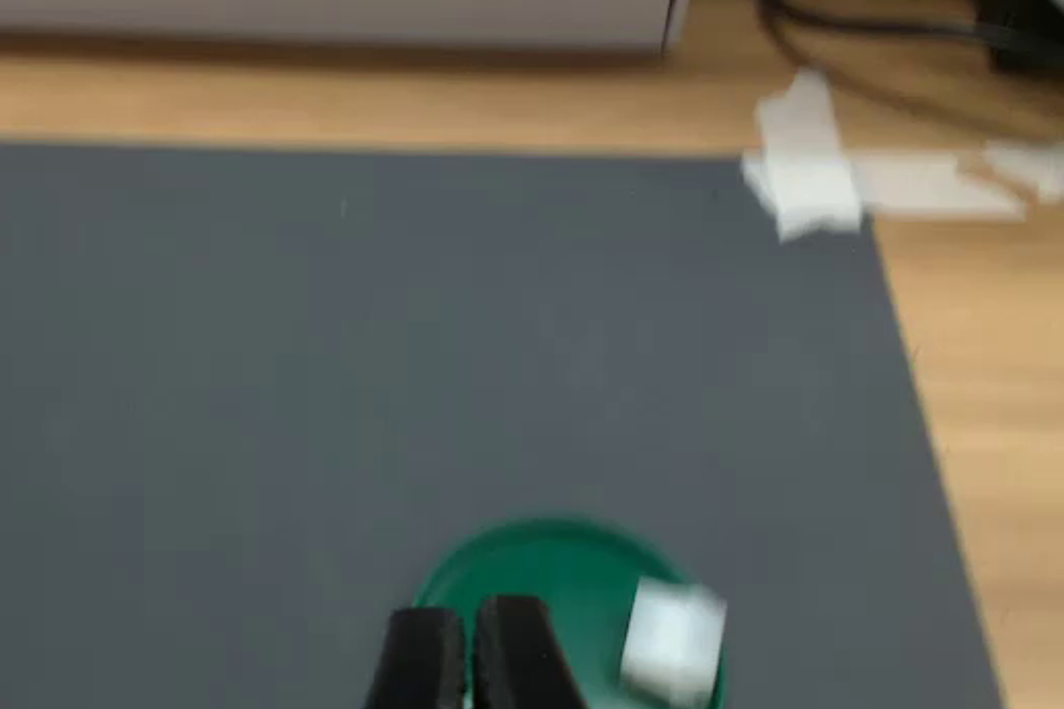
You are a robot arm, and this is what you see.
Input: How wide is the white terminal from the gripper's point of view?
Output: 2.4 centimetres
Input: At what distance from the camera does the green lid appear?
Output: 35.3 centimetres
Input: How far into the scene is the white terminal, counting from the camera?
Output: 33.5 centimetres
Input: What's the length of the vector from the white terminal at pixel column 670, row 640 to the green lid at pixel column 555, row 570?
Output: 3.7 centimetres
